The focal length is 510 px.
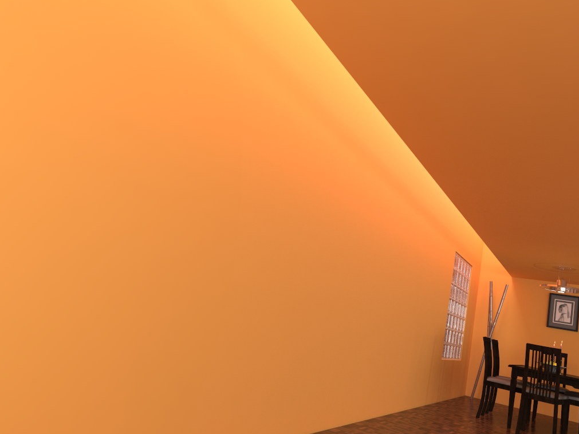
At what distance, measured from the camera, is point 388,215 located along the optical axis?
3.90 meters

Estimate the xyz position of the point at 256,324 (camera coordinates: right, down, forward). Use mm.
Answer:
(-158, 521, 2452)

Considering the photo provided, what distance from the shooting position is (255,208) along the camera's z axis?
2371 millimetres

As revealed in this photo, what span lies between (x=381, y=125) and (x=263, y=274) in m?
1.70

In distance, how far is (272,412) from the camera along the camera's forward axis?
2.63m

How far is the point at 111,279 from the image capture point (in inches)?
66.5

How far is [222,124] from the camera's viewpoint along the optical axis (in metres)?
2.12

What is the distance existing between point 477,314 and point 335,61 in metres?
5.38

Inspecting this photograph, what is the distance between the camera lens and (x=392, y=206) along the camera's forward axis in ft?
13.0

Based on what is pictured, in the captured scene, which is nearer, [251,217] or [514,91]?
[514,91]

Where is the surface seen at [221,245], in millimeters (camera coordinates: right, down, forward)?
(-292, 121, 2174)

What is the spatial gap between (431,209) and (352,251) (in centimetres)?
185

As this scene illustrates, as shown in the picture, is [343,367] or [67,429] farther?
[343,367]

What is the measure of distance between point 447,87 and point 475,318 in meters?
5.79

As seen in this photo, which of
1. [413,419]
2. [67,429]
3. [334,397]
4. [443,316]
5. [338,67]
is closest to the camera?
[67,429]

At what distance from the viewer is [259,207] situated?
240 centimetres

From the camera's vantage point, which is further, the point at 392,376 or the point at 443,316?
the point at 443,316

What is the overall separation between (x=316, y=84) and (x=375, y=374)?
2298 mm

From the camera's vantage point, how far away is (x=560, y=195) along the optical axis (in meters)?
3.23

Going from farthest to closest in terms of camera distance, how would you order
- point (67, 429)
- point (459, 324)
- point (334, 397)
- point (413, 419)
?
point (459, 324) → point (413, 419) → point (334, 397) → point (67, 429)

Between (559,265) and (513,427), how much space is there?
6.02 ft

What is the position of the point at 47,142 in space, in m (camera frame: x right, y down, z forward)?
(-0.70, -0.21, 1.46)

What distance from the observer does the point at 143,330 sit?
1.83m
